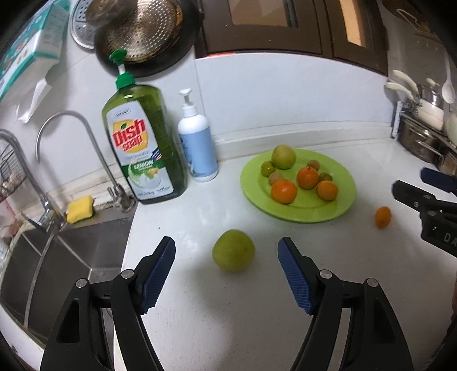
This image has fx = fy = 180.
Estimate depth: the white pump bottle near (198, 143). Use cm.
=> 30.4
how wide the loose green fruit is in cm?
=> 4.8
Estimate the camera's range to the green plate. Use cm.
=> 28.2
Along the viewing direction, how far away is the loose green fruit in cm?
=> 18.0
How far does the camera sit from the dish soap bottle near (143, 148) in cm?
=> 25.4
